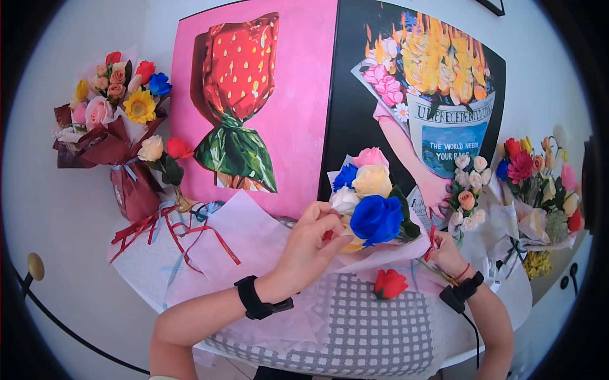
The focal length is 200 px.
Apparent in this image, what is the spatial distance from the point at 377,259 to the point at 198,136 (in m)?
0.483

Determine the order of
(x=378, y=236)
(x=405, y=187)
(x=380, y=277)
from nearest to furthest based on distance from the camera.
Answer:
(x=378, y=236) → (x=380, y=277) → (x=405, y=187)

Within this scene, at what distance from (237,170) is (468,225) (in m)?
0.591

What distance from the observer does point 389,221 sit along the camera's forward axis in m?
0.210

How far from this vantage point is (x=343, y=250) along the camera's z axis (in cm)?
24.9

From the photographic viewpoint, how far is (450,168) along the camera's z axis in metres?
0.373

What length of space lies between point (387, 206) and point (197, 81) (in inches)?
19.32

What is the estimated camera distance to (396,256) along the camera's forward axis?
24.6 cm

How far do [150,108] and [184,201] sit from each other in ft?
0.905

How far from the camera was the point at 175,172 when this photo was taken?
16.76 inches

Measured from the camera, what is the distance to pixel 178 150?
405 mm

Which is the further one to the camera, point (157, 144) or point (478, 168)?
point (157, 144)

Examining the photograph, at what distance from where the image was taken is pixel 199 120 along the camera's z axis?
0.427 metres

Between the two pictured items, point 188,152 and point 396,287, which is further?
point 188,152

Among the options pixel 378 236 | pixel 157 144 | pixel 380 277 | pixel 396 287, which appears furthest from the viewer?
pixel 157 144

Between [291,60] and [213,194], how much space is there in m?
0.395

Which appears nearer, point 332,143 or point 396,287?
point 396,287

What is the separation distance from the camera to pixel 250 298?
7.50 inches

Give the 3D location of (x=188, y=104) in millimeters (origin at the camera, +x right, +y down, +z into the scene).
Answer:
(-289, -211, 413)

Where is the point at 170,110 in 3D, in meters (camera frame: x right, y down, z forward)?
(-0.362, -0.212, 0.426)

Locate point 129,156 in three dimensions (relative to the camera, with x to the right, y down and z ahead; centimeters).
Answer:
(-44.0, -7.5, 35.4)

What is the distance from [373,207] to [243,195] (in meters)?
0.352

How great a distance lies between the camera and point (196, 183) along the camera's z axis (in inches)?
19.97
